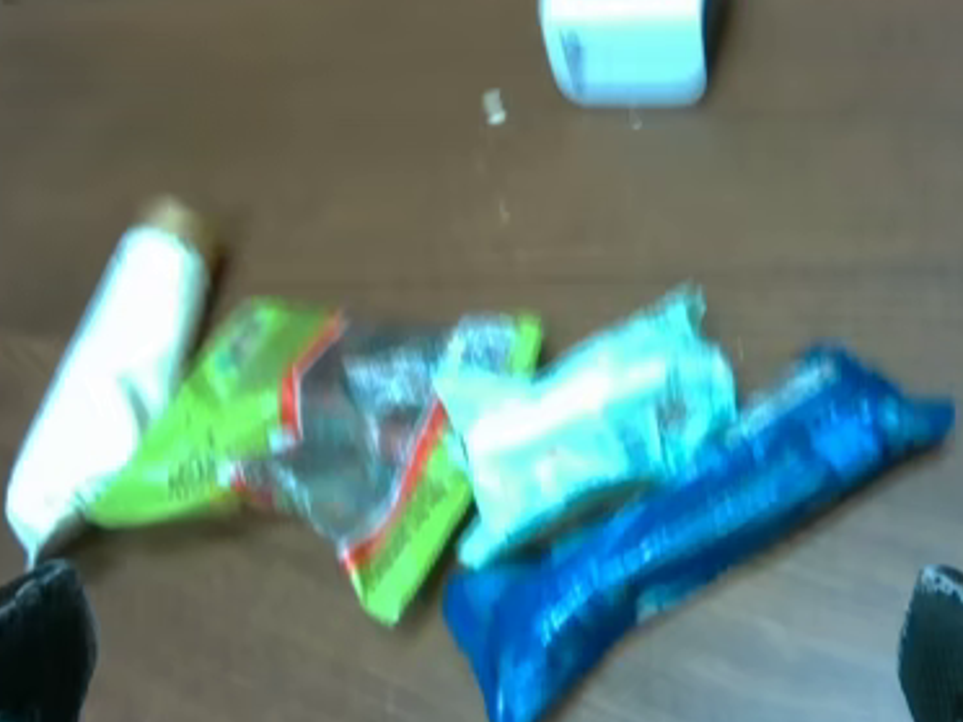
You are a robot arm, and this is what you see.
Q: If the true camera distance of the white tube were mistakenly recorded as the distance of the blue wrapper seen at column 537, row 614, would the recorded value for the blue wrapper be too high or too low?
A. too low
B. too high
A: B. too high
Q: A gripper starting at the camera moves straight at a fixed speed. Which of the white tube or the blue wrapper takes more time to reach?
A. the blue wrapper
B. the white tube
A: B. the white tube
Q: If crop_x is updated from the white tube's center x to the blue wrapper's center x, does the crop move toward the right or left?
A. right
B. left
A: A. right
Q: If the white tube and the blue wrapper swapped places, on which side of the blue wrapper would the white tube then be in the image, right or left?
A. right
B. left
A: A. right
